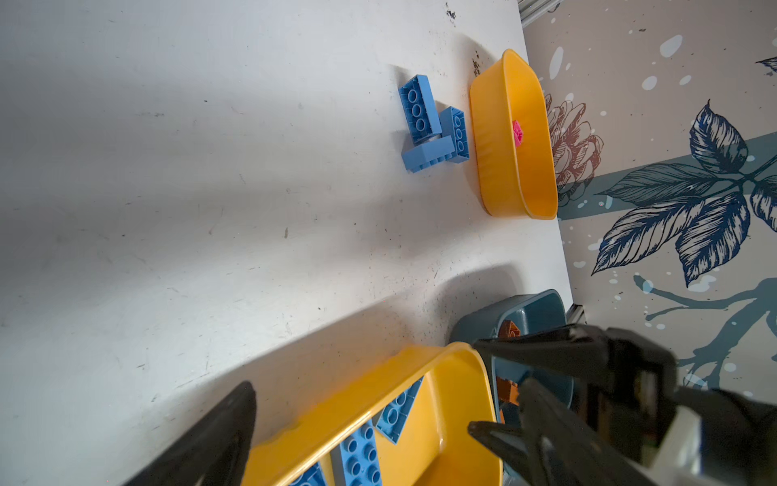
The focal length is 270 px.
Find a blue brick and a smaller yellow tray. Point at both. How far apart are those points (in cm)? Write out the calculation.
Blue brick: at (417, 96), depth ~ 31.5 cm
Smaller yellow tray: at (435, 454), depth ~ 29.8 cm
Difference in the image plane ~ 37.3 cm
Depth difference = 31.5 - 29.8 = 1.7 cm
Distance = sqrt(difference in the image plane**2 + depth difference**2) = sqrt(37.3**2 + 1.7**2) = 37.3 cm
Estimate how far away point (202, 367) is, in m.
0.173
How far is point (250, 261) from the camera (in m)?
0.199
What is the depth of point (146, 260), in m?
0.161
